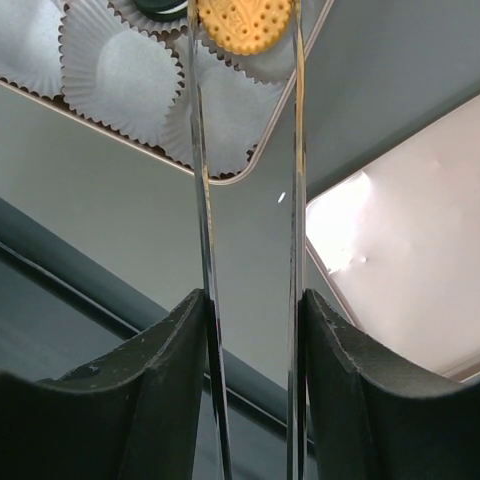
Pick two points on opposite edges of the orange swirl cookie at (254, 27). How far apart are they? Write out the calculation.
Actual span ≈ 4.4 cm
Opposite edges: (205, 27), (285, 27)
Span in the image = 285 - 205 = 80 px
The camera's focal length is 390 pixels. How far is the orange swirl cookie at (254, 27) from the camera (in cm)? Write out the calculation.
Distance from the camera = focal length × actual span / span in the image = 390 × 4.4 / 80 = 21.5 cm
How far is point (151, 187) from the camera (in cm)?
26.8
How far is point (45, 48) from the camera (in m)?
0.222
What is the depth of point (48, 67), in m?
0.217
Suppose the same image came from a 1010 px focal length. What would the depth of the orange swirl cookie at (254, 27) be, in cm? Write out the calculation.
Distance from the camera = focal length × actual span / span in the image = 1010 × 4.4 / 80 = 55.5 cm
